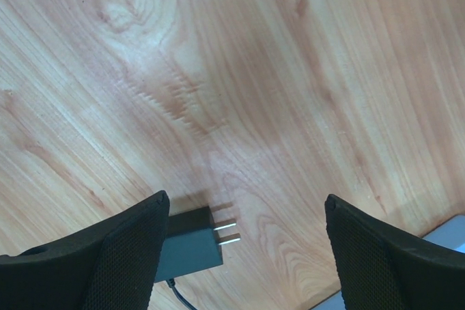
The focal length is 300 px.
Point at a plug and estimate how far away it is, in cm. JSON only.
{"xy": [191, 254], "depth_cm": 19.0}
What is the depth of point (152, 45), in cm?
16.6
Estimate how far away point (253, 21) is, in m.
0.168
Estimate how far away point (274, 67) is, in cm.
17.9
